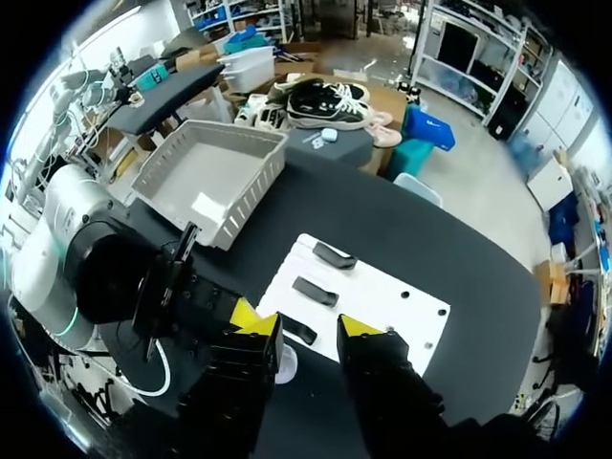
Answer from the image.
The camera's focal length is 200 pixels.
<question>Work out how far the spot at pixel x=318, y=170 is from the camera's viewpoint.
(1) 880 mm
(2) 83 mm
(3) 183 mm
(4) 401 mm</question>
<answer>4</answer>
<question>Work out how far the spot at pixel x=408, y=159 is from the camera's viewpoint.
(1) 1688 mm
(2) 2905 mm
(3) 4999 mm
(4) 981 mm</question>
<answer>4</answer>
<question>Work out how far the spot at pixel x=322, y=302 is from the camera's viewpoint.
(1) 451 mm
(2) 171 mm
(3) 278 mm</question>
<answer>3</answer>
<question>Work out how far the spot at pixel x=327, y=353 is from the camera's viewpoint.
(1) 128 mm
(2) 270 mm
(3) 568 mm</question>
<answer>2</answer>
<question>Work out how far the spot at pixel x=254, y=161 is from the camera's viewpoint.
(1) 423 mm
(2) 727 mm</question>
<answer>1</answer>
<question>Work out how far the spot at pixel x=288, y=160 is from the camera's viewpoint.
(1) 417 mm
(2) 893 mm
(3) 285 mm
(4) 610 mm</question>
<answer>1</answer>
